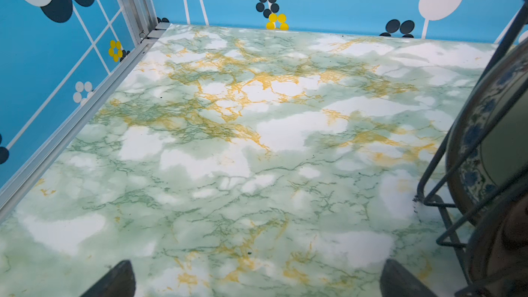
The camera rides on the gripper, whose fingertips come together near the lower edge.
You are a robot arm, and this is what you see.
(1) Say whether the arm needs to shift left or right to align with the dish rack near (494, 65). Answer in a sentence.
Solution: In the photo, the dish rack near (494, 65) is found to the right of the gripper.
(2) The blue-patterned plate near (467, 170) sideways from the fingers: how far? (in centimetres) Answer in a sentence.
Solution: The arm's lateral step to align the jaws with the blue-patterned plate near (467, 170) is 13.4 centimetres to the right.
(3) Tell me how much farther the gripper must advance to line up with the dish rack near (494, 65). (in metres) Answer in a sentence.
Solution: For the fingertips to be even with the dish rack near (494, 65), the arm must advance 0.077 metres.
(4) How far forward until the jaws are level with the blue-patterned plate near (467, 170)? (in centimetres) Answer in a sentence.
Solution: Along the tool axis, the blue-patterned plate near (467, 170) sits beyond the tool tip by 6.7 centimetres.
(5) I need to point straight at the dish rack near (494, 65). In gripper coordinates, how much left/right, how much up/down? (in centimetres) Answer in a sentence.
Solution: To center the dish rack near (494, 65) on the tool axis, the gripper moves 13.4 centimetres to the right and 5.5 centimetres up.
